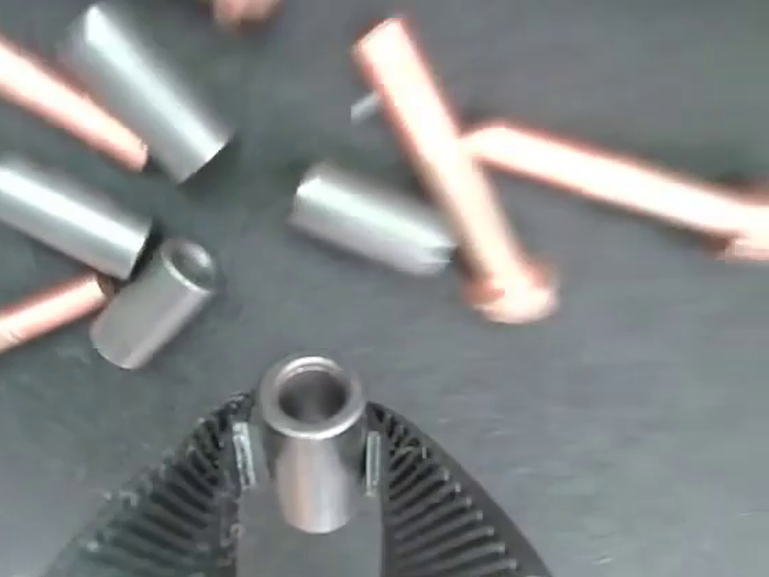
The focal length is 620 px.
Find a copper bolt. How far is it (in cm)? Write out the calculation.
Pixel: (511, 288)
Edge pixels: (364, 37), (527, 320)
Size in pixels = √((527 − 364)² + (320 − 37)²) = 327 px
Physical size ≈ 7.8 cm
Distance from the camera = focal length × physical size / size in pixels = 620 × 7.8 / 327 = 14.8 cm
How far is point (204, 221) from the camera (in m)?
0.162
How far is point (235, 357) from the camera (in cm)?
18.7
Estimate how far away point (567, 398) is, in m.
0.192
